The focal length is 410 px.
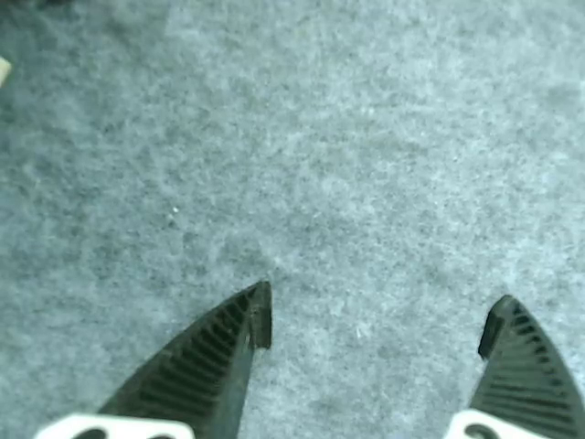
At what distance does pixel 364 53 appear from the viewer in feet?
0.430

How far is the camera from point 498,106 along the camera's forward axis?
13.5cm

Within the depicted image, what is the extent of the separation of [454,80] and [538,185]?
0.145 feet

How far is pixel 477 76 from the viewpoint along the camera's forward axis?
0.438 feet

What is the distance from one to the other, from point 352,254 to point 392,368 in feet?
0.124

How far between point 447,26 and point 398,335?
3.92 inches

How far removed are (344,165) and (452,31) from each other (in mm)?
56

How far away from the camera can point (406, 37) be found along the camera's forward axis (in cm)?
13.2

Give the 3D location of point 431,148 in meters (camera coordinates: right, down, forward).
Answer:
(0.041, -0.022, 0.132)

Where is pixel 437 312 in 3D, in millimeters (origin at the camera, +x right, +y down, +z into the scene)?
(42, 30, 131)

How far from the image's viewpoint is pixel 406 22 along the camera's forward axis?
13.2 centimetres

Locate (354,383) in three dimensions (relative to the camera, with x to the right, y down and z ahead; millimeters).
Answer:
(16, 51, 129)

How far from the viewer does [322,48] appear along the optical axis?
0.130m

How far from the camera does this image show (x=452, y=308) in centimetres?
13.2

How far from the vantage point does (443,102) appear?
13.3 centimetres

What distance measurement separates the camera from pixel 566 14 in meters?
0.138

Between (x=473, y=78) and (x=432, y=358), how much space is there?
9.1 centimetres
